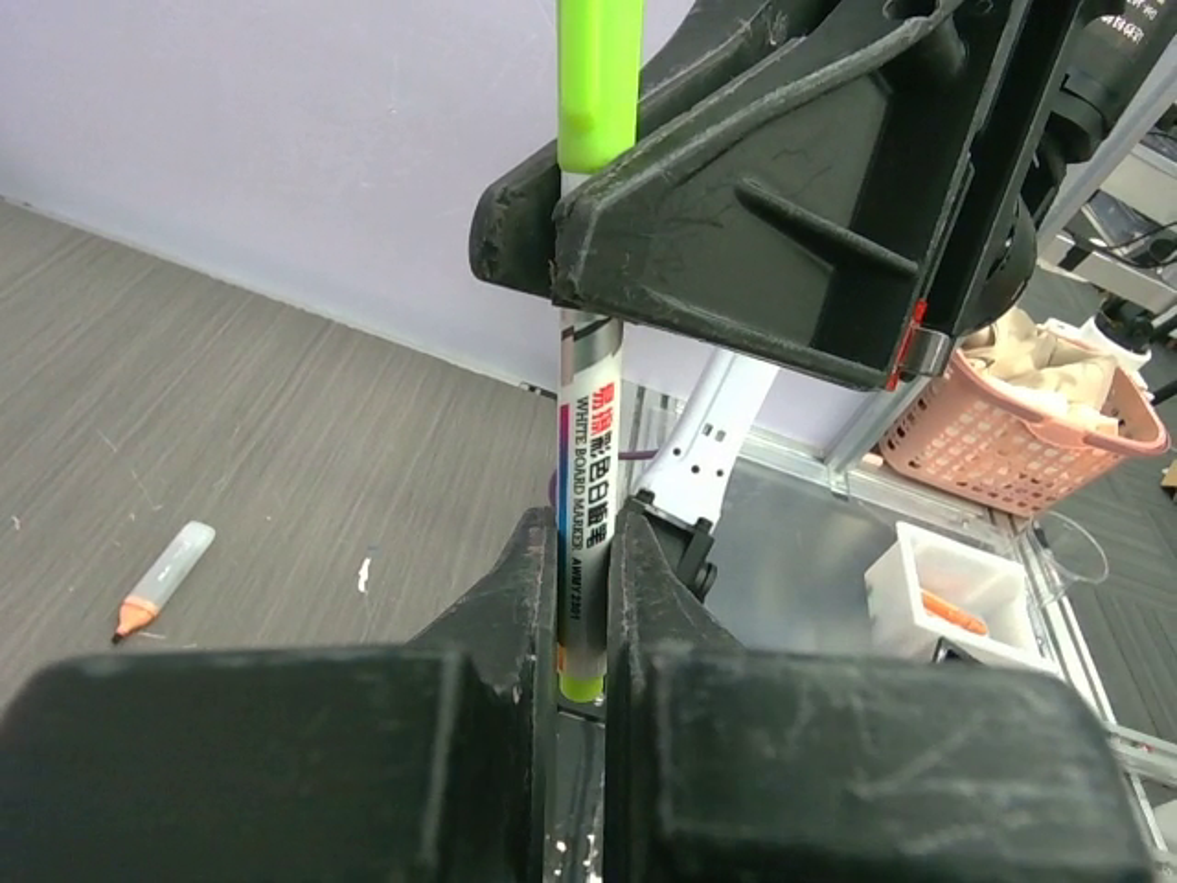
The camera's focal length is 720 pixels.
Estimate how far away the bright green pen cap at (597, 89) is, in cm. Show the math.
Real size ≈ 1.0 cm
Edges: (559, 89), (637, 89)
Apparent size = 637 - 559 = 78 px
Distance = focal length * real size / apparent size = 720 * 1.0 / 78 = 9.2 cm
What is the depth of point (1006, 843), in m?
0.030
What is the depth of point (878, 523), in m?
0.831
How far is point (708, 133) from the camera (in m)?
0.103
